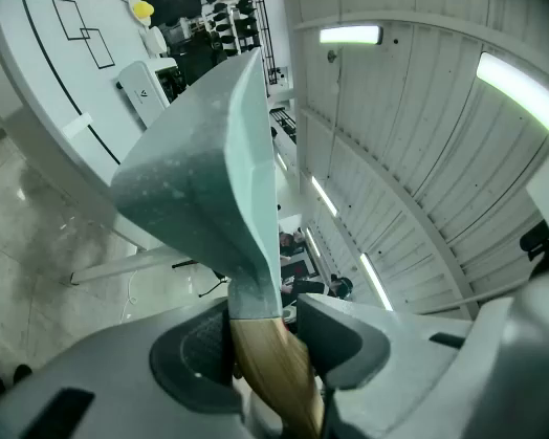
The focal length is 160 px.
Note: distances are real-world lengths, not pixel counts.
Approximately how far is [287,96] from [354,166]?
2291 millimetres

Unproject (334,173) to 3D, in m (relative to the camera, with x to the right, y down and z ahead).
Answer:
(1.387, -1.056, 3.462)

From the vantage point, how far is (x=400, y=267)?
2.179m

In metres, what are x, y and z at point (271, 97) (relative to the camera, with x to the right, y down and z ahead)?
(-0.030, -2.776, 3.096)

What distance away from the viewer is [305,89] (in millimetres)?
3127

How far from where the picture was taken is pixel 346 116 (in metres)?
2.379

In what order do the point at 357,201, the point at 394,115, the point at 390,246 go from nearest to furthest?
the point at 394,115
the point at 390,246
the point at 357,201

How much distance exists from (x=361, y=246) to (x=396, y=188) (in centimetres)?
173.4

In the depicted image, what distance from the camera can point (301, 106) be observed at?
3.474 metres

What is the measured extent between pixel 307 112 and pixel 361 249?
340.0 cm

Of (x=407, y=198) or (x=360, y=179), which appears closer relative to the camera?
(x=407, y=198)

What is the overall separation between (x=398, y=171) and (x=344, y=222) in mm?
2080

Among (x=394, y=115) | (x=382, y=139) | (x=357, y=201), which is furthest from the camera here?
(x=357, y=201)

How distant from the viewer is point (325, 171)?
3.862 m

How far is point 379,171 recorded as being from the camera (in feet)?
6.694

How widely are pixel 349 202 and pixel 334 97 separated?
6.951 feet

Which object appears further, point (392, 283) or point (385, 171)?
point (392, 283)

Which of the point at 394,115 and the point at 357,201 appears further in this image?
the point at 357,201

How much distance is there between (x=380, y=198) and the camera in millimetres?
2302

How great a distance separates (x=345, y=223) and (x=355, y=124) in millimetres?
2243

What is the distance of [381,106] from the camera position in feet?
5.269

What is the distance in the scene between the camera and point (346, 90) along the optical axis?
205.5 cm

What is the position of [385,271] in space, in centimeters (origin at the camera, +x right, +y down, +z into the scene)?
(208.7, 98.1, 259.5)
